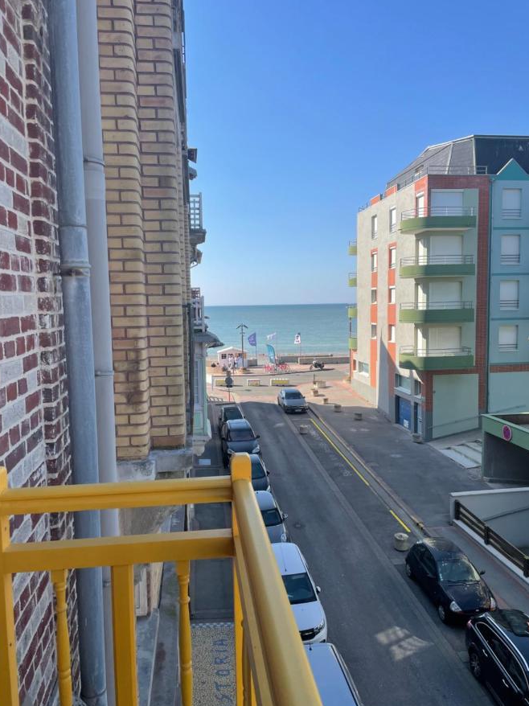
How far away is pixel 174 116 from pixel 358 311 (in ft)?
104

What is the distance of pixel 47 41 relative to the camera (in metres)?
3.19

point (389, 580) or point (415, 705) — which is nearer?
point (415, 705)

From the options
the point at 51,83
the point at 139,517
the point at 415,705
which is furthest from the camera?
the point at 415,705

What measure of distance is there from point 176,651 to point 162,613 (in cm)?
133

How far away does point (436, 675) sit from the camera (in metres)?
10.3

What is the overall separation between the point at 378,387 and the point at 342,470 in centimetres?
1215

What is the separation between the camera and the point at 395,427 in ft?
98.2

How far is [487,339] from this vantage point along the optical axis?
27248mm

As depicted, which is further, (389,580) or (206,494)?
(389,580)

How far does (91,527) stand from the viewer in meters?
3.27

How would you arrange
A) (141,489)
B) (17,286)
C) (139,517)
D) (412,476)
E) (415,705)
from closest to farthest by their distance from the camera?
(141,489)
(17,286)
(139,517)
(415,705)
(412,476)

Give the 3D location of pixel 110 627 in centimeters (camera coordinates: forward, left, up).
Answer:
(375, 109, -194)

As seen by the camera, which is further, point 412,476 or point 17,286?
point 412,476

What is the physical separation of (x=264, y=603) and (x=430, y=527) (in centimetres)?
1754

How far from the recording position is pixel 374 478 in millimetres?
21643

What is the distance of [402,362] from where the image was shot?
2759 cm

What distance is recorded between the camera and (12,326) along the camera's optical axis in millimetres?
2609

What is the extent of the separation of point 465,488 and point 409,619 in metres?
9.40

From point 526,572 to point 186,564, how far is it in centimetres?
1437

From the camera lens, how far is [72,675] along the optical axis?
11.0 ft

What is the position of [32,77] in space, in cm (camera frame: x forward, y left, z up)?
(295, 128, 152)

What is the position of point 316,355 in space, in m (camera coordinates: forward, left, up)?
(70.89, -6.91, -0.27)
